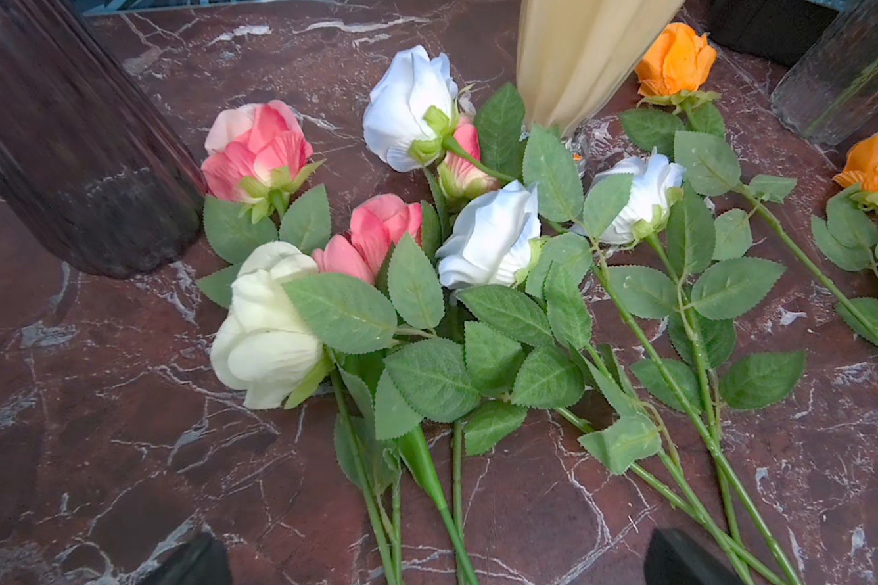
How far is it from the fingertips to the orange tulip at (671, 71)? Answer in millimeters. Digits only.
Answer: 432
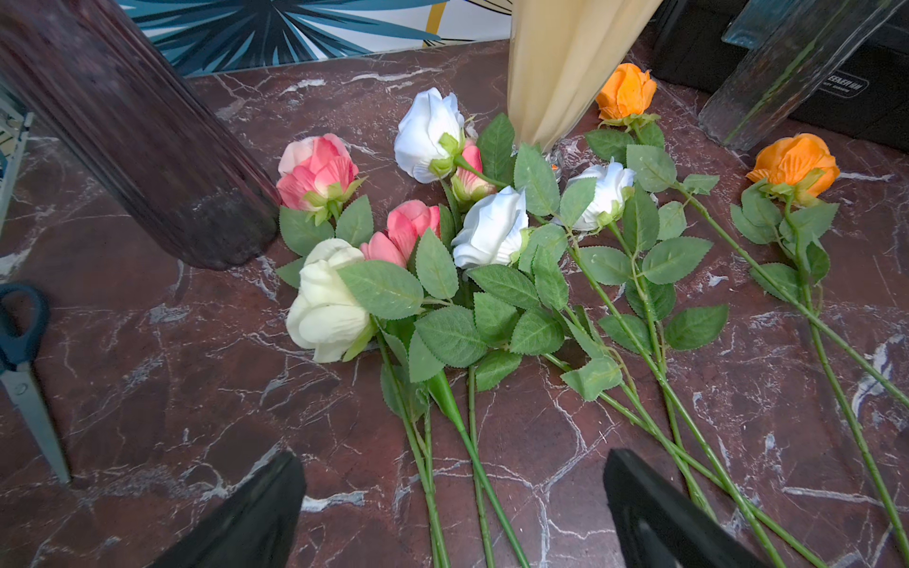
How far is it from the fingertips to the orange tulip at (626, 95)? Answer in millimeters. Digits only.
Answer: 431
